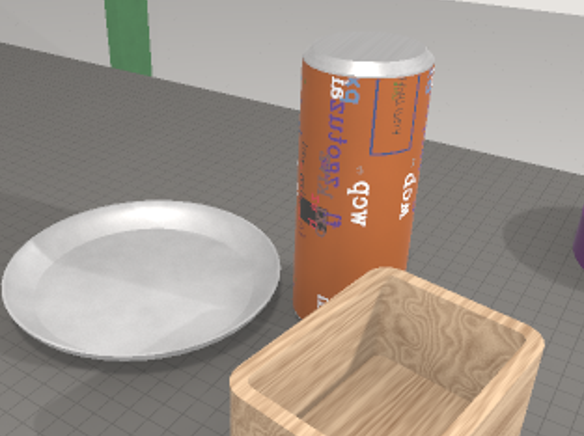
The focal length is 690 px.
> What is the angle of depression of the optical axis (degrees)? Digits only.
30
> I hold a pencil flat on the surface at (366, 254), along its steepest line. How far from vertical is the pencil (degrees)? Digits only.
0
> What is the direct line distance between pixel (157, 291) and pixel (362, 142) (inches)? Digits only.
5.5
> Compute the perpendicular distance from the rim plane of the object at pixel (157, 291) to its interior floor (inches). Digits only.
0.5
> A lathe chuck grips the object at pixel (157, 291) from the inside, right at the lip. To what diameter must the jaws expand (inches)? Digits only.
5.5
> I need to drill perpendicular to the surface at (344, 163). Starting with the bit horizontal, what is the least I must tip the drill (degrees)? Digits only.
0
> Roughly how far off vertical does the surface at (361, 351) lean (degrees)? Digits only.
1
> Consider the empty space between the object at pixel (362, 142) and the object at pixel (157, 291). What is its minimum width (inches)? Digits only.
0.3
